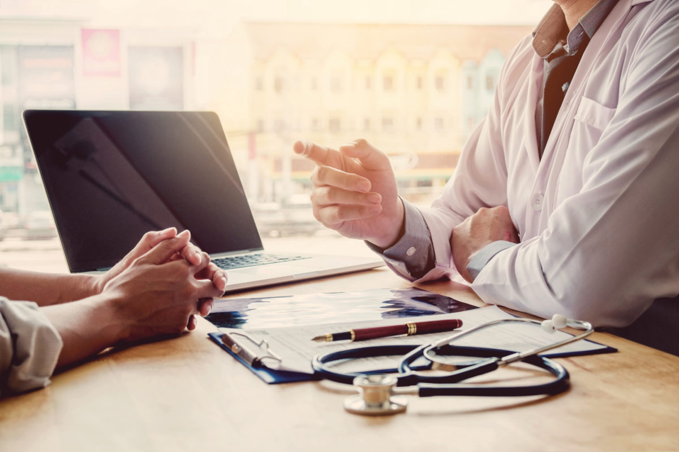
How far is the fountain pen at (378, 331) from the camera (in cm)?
65.4
